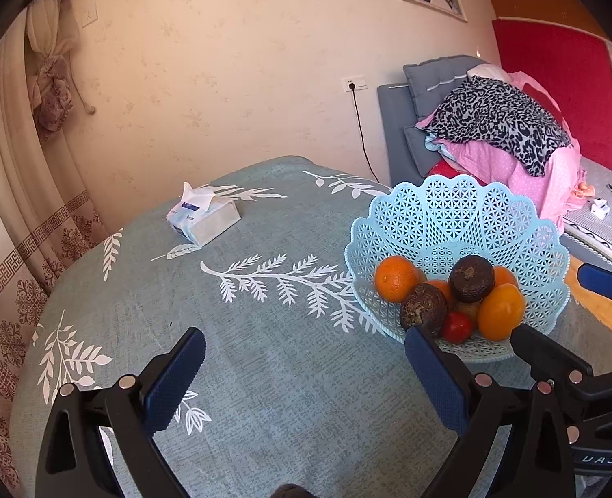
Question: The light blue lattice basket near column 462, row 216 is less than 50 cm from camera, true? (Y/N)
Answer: Y

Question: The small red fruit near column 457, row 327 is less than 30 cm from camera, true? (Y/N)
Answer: Y

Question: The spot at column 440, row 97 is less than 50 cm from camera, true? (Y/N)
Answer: N

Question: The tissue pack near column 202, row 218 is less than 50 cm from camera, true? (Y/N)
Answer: Y

